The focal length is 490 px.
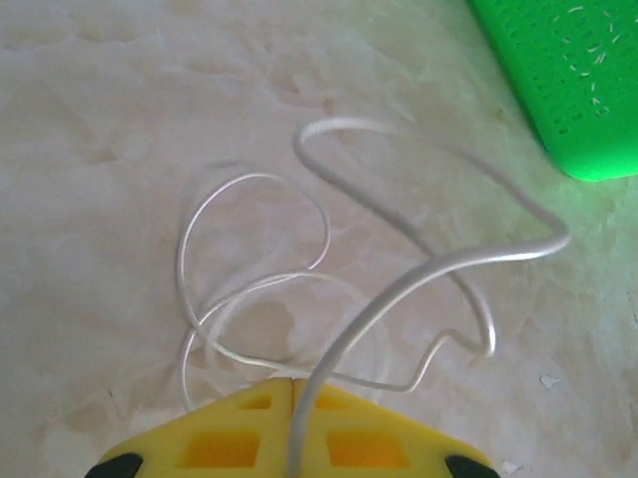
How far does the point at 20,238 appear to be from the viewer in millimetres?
126

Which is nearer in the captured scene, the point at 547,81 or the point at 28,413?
the point at 28,413

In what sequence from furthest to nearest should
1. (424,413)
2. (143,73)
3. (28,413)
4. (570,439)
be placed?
(570,439)
(424,413)
(143,73)
(28,413)

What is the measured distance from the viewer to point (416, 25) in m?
0.272

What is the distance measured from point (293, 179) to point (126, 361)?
9.1 cm

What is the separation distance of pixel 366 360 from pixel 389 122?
0.368 ft

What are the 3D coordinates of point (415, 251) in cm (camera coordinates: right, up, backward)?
(4.2, -0.6, -21.5)

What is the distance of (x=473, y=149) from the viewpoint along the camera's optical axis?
26.6 cm

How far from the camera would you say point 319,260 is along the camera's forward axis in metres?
0.183

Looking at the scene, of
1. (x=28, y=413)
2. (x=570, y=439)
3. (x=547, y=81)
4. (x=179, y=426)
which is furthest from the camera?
(x=547, y=81)

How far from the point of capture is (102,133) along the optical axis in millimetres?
148

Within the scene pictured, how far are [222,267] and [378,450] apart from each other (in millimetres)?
97

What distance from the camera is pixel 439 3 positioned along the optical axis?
29.5 cm

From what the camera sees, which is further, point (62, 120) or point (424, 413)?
point (424, 413)

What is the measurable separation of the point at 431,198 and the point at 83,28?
0.529 feet

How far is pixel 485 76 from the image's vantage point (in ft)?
0.980

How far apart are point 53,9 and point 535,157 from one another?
10.54 inches

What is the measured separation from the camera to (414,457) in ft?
0.215

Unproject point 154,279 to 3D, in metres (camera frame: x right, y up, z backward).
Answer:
(-0.050, -0.012, -0.144)

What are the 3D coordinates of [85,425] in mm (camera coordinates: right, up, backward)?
(-60, -48, -122)

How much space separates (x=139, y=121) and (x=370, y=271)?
0.337 feet

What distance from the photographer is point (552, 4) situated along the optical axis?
266mm

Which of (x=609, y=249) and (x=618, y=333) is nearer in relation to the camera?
(x=618, y=333)
